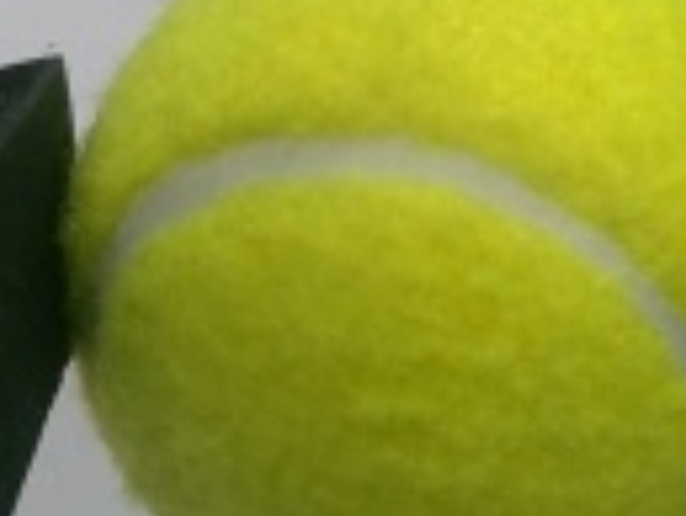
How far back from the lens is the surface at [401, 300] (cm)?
About 6.6 centimetres from the camera.
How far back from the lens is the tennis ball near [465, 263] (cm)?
About 6.5 centimetres from the camera.
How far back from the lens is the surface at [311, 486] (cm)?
About 7.1 centimetres from the camera.
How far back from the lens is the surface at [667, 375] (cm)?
About 6.8 centimetres from the camera.
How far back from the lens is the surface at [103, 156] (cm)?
About 8.0 centimetres from the camera.
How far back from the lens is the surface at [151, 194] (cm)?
About 7.4 centimetres from the camera.
